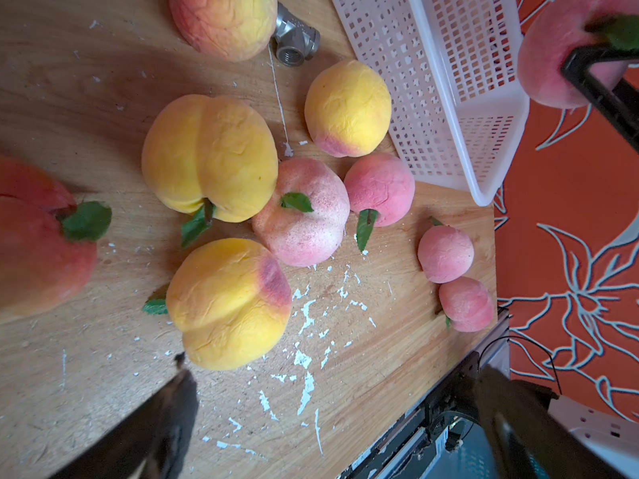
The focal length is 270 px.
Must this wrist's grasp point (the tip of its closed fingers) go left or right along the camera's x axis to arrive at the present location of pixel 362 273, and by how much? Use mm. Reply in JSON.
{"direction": "right", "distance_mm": 50}

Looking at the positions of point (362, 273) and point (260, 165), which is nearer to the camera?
point (260, 165)

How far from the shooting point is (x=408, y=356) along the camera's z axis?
0.396 m

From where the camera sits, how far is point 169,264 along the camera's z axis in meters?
0.200

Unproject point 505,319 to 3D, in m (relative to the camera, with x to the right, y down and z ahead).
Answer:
(0.471, 0.189, 0.669)

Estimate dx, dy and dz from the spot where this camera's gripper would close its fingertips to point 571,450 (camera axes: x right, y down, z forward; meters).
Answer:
(0.053, -0.004, -0.037)

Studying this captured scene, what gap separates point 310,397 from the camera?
0.935 ft

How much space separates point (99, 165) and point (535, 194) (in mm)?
784

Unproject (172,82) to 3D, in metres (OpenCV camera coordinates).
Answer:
(-0.107, -0.108, 0.196)

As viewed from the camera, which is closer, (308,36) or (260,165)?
(260,165)

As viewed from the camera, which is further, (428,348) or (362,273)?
(428,348)

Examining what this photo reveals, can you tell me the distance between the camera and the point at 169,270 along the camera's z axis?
20.0 centimetres

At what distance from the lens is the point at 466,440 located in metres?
0.529

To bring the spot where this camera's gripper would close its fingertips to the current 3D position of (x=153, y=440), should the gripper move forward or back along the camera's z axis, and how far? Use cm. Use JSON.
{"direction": "back", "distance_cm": 2.0}

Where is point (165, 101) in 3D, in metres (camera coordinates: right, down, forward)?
(-0.111, -0.094, 0.194)

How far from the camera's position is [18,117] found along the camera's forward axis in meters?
0.151

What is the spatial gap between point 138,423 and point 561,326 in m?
0.817

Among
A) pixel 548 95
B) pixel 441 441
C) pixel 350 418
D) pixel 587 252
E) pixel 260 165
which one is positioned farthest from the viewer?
pixel 587 252

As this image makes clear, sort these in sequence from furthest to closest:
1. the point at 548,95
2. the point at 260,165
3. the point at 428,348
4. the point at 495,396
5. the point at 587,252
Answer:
the point at 587,252
the point at 428,348
the point at 548,95
the point at 260,165
the point at 495,396

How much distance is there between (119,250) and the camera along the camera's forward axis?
182 mm

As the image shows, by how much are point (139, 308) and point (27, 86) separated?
0.446 feet

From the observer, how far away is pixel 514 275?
665mm

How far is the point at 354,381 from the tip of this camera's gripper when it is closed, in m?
0.258

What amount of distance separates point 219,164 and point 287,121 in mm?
132

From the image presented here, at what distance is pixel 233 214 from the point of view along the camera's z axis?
0.175m

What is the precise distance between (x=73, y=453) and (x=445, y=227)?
0.409 meters

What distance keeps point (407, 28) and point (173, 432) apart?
299mm
